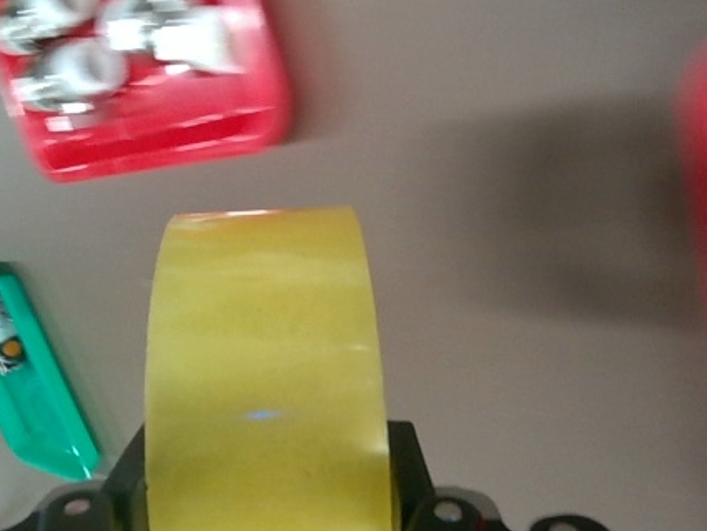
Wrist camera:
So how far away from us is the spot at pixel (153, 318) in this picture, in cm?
15.5

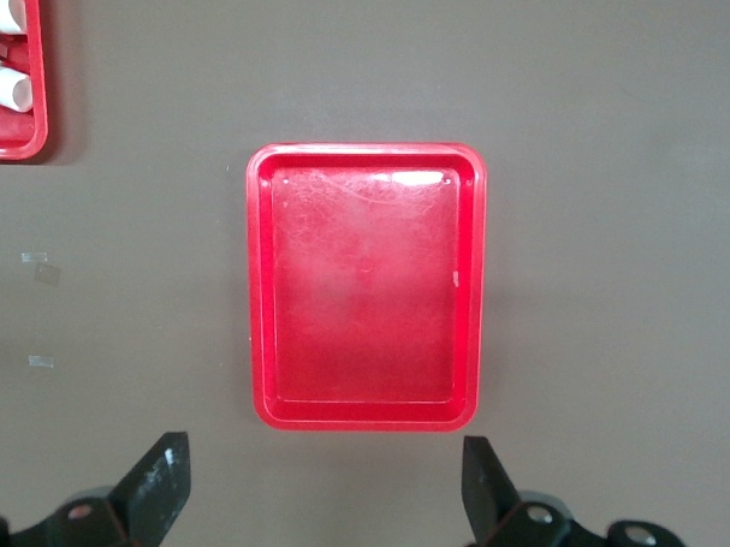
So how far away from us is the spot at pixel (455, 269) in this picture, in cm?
55.5

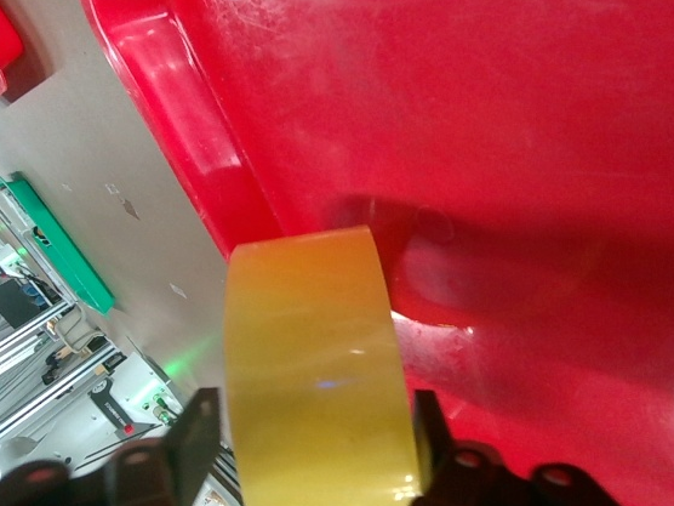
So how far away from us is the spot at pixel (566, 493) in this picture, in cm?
9.8

